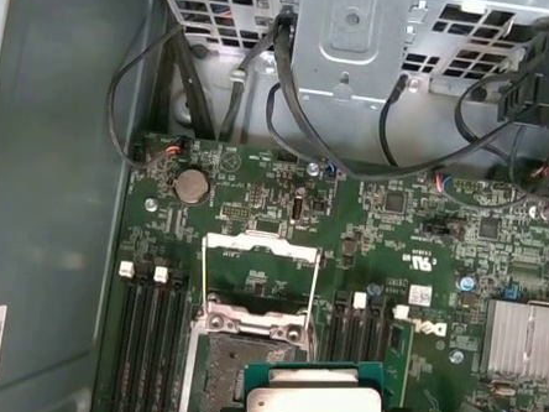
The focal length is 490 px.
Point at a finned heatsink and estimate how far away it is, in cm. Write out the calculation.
Location: (527, 340)
Edge pixels: (521, 380), (530, 305)
Apparent span = √((530 - 521)² + (380 - 305)²) = 76 px
Physical span ≈ 4.3 cm
Depth = focal length · physical span / apparent span = 490 · 4.3 / 76 = 27.7 cm
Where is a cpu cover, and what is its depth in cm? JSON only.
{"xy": [261, 244], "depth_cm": 29.6}
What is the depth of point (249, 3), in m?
0.253
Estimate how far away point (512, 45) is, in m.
0.254
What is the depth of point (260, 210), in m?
0.297
